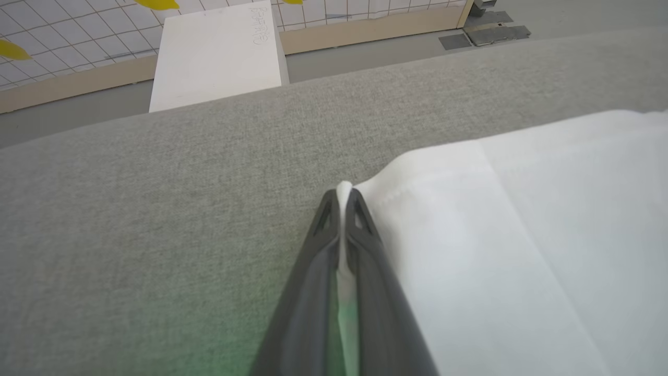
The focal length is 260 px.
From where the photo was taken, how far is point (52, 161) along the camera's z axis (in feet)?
0.40

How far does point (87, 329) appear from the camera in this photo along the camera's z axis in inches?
3.52

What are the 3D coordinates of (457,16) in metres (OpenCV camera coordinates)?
(0.301, -0.393, 0.609)

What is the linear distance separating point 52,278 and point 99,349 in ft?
0.12

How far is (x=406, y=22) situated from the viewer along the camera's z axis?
60.8 centimetres

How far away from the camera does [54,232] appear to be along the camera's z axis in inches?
4.10

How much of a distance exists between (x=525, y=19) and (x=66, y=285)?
95.1cm

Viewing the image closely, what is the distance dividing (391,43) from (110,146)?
0.67 meters

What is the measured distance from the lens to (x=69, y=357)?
0.08 metres

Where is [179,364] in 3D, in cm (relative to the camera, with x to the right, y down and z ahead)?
(-5.2, 6.3, 8.3)

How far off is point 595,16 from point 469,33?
1.260ft

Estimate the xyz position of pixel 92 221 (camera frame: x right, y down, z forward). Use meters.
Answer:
(-0.103, 0.018, 0.105)

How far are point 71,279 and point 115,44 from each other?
0.65 m

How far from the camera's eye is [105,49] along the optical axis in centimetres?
53.0

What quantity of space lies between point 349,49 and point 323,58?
0.237 feet

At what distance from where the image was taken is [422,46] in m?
0.64

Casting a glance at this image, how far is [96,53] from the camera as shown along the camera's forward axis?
1.752ft

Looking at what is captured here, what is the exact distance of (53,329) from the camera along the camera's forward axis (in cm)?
8.7
